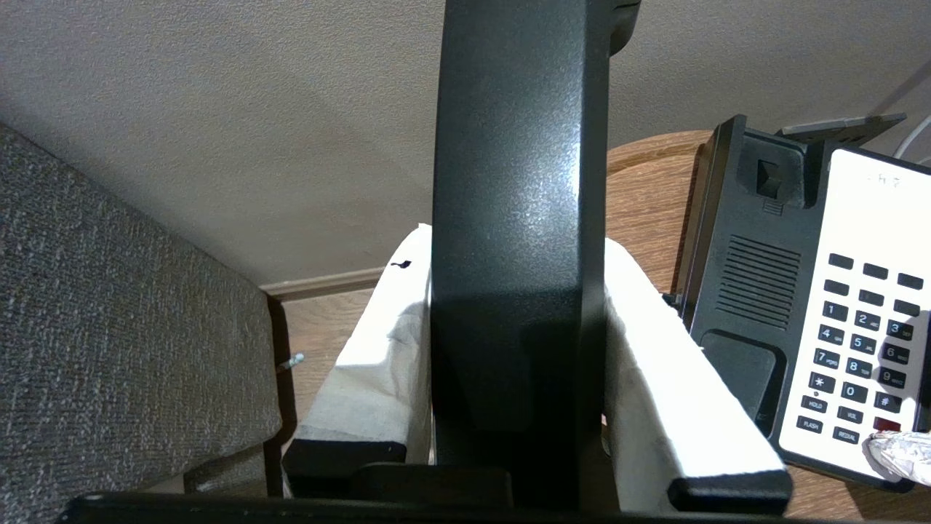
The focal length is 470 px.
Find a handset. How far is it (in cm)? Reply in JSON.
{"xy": [521, 217], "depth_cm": 9.0}
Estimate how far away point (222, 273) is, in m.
0.65
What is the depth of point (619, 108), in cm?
48.0
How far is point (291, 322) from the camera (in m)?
0.94
